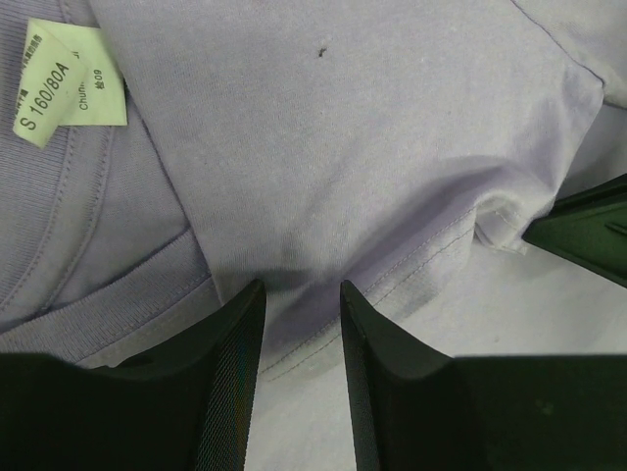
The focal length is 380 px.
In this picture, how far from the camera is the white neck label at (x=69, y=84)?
I'd say 9.6 centimeters.
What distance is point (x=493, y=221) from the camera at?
Maybe 19.4 centimeters.
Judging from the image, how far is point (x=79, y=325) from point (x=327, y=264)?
~9.2 centimeters
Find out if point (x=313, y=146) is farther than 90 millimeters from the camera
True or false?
true
